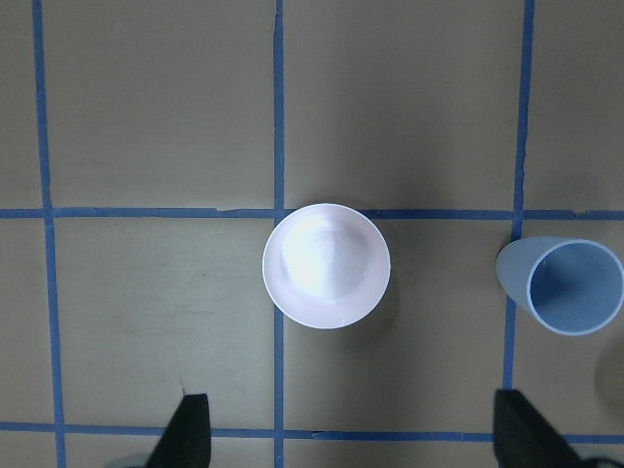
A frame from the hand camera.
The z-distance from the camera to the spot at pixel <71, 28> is 0.46 meters.
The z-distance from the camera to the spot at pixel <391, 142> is 0.46 meters.
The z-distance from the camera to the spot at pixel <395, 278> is 0.48 meters.
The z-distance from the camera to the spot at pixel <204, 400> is 0.14 meters.
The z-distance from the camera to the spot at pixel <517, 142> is 0.46 meters.
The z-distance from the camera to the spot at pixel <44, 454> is 0.51 meters.
